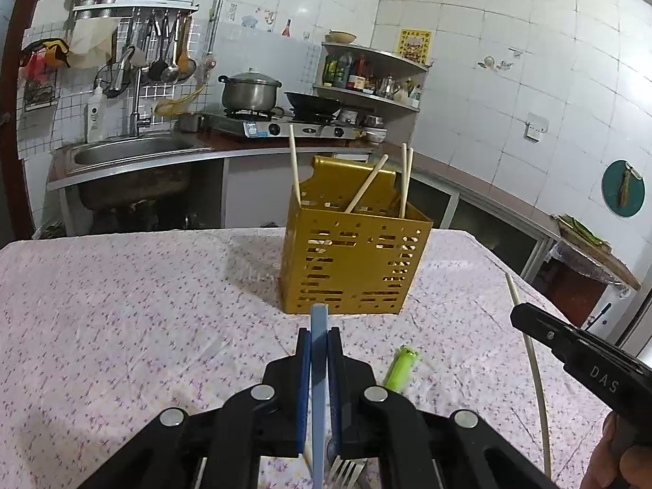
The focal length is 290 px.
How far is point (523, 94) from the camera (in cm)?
124.3
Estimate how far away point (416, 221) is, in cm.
30.1
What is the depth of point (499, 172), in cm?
154.9
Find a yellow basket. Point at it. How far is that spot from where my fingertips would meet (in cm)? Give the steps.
Where the fingertips would meet: pixel (317, 341), depth ≈ 13.1 cm
Yellow basket: pixel (356, 261), depth ≈ 31.4 cm
Forward = object depth - fingertip depth = 31.4 - 13.1 = 18.3 cm
Right of the fingertips ≈ 4.2 cm
Down from the fingertips ≈ -3.9 cm
Straight-line distance = sqrt(forward^2 + right^2 + down^2) = sqrt(18.3^2 + 4.2^2 + (-3.9)^2) = 19.2 cm
